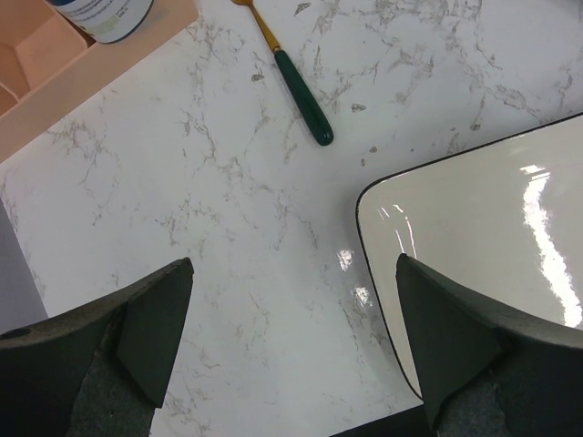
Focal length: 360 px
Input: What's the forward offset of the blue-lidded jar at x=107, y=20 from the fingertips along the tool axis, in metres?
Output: 0.179 metres
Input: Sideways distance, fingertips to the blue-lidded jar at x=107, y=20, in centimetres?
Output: 12.8 centimetres left
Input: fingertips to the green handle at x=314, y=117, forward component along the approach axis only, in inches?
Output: 5.7 inches
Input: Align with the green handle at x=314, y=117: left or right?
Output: right
